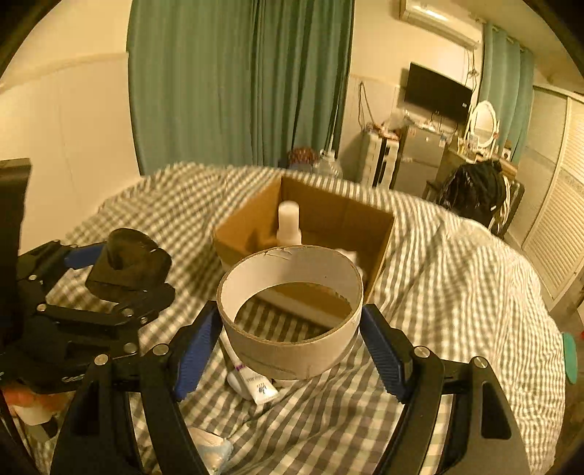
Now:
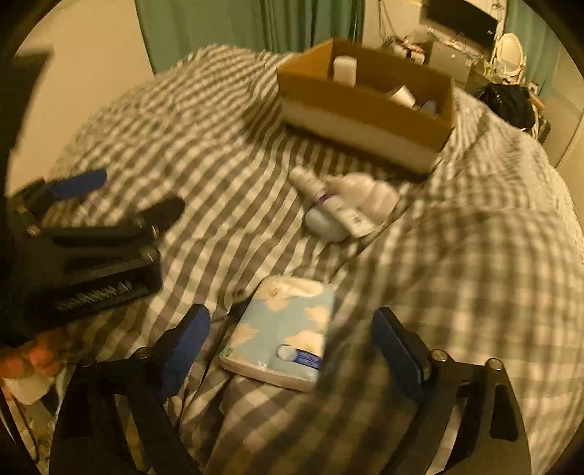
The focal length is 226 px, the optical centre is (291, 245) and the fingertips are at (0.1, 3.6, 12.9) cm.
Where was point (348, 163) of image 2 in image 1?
[275, 322]
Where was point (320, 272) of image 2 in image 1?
[232, 421]
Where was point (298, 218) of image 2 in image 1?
[222, 376]
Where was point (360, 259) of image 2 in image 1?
[259, 421]
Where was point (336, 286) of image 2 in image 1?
[238, 437]
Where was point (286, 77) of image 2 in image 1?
[221, 245]
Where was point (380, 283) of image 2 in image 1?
[265, 442]
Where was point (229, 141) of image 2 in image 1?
[175, 298]
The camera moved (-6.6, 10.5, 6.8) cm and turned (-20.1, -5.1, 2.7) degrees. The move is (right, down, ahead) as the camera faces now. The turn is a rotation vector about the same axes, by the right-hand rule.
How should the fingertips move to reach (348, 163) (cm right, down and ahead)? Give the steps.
In image 1: (275, 322)
Lens distortion: too large to triangulate
Depth ≈ 27.8 cm
Right of the camera ≈ 7.5 cm
Down from the camera ≈ -10.8 cm
Offset = (right, down, depth) - fingertips = (7.5, -10.8, 27.8) - (0.1, 3.6, 12.9) = (7.4, -14.4, 14.9) cm
Would closing now pinch that exact spot? no
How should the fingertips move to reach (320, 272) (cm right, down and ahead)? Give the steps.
In image 1: (232, 421)
Lens distortion: too large to triangulate
Depth ≈ 19.4 cm
Right of the camera = (x - centre x) × depth / focal length = (320 - 291) × 19.4 / 226 = 2.5 cm
Down from the camera = (y - centre y) × depth / focal length = (272 - 245) × 19.4 / 226 = 2.3 cm
Offset = (right, down, depth) - fingertips = (2.5, 2.3, 19.4) - (0.1, 3.6, 12.9) = (2.4, -1.3, 6.5) cm
Would closing now pinch that exact spot? no
